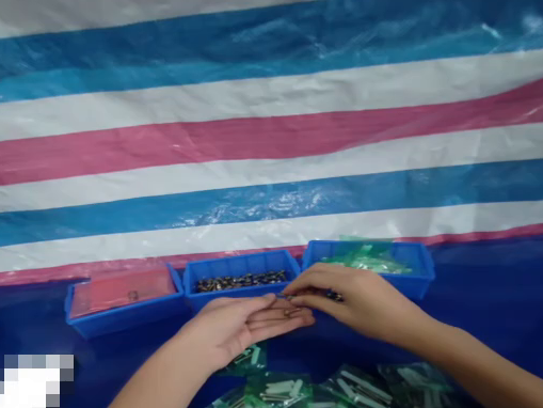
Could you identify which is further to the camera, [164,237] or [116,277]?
[164,237]

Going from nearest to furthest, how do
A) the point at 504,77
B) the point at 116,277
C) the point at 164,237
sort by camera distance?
the point at 116,277 < the point at 504,77 < the point at 164,237

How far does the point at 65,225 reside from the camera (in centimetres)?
51.0

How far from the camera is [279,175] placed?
0.55 m

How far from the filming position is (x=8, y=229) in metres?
0.48

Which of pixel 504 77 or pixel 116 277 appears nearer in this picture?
pixel 116 277

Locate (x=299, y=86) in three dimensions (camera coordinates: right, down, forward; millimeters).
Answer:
(27, -171, 457)

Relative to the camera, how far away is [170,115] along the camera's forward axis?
472 millimetres

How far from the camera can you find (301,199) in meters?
0.57

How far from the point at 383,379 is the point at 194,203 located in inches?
15.87

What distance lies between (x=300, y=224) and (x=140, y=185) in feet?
0.87

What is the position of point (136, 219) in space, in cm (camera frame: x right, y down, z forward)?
(-22.4, 3.0, 53.9)

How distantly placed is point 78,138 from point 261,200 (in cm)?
28.7

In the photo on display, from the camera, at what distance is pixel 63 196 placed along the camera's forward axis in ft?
1.59

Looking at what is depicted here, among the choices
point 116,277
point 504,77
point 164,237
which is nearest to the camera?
point 116,277

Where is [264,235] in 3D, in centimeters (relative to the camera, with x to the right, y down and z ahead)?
(-1.2, 6.8, 55.2)

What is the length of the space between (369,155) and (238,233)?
23.8 cm

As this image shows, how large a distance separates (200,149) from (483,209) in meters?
0.43

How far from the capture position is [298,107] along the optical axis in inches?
18.57

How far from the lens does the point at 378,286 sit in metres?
0.30

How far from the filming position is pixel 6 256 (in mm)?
487

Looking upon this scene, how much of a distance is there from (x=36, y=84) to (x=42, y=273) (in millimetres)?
356
